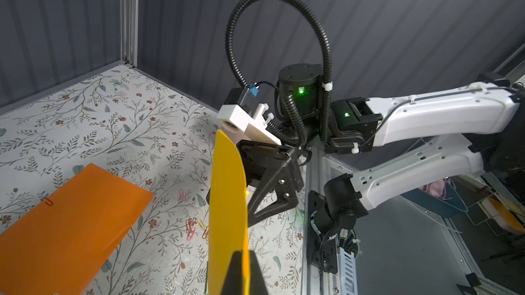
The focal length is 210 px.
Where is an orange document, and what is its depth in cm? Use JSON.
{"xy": [42, 261], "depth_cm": 31.3}
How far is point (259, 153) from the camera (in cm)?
28.3
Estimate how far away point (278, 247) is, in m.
0.462
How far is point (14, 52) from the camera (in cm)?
45.9
